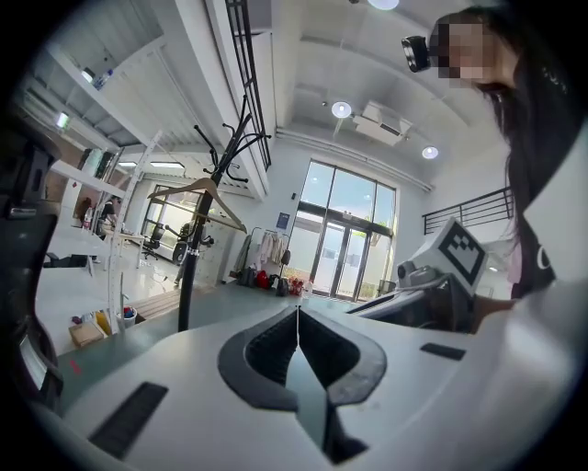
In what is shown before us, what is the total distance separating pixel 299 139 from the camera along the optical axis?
4127 millimetres

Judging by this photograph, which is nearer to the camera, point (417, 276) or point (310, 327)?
point (310, 327)

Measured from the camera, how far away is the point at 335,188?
4.572 m

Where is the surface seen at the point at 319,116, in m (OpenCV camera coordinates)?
(0.743, -3.952, 3.721)

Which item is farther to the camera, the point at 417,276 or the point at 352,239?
the point at 352,239

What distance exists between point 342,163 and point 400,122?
2263 millimetres

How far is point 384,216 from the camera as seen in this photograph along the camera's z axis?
4.659 meters

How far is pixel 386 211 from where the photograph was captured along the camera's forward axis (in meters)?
4.691

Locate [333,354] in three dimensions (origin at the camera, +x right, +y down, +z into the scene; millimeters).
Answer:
(21, 70, 66)

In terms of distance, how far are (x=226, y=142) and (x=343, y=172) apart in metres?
4.130

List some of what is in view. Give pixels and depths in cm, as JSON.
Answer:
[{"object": "rack", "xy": [188, 275], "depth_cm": 50.2}]

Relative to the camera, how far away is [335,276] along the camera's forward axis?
4.291 metres

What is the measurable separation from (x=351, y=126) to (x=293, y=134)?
6.377 feet

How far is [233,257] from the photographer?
12.343ft

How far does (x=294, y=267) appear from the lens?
4138 mm

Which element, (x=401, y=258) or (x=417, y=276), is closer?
(x=417, y=276)

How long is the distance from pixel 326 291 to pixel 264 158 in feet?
14.709

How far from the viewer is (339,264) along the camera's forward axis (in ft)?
14.258
